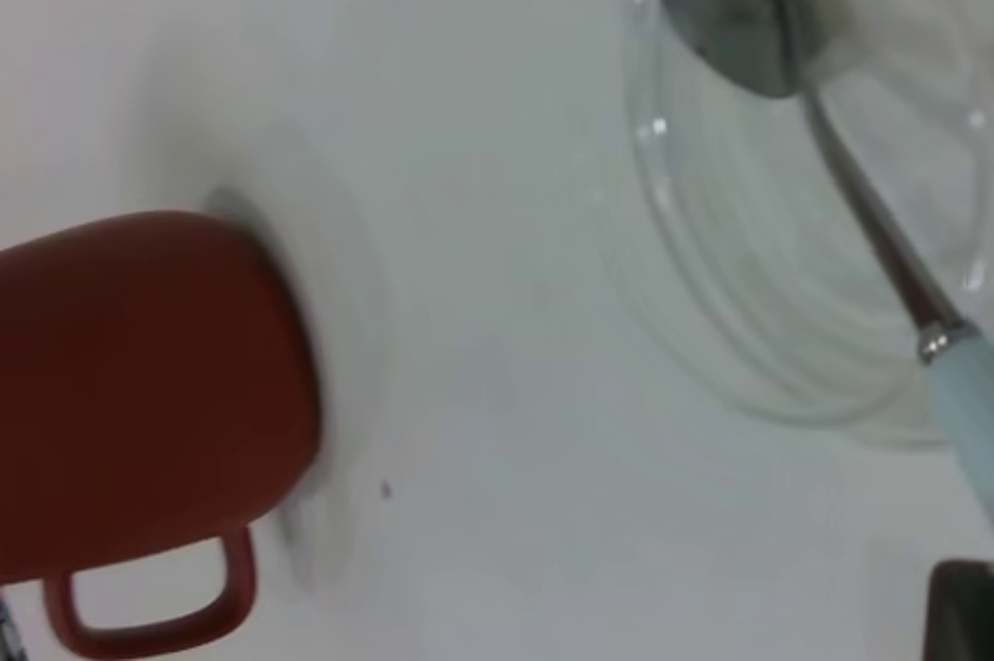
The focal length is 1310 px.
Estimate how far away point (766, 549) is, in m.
0.222
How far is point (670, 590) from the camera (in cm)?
24.7
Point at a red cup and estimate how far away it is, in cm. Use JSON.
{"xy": [106, 376], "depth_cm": 32.3}
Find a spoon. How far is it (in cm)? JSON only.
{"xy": [737, 5], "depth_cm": 18.3}
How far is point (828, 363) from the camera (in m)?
0.198
